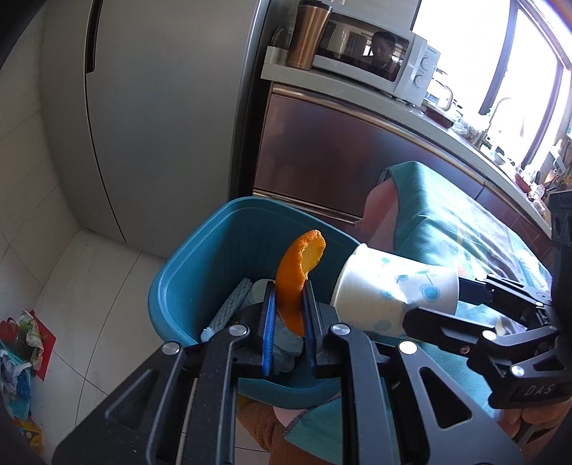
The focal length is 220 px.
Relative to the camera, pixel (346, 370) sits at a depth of 6.1 centimetres.
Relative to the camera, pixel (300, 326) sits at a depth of 11.0 centimetres.
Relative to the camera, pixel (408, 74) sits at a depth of 45.8 centimetres.
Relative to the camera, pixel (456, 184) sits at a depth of 52.5 centimetres.
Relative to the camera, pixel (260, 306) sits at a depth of 10.0 centimetres.
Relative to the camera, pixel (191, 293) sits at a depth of 23.2 centimetres.
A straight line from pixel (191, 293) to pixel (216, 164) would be 36.8 centimetres long.
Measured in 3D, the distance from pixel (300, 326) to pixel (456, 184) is 69.4 centimetres.
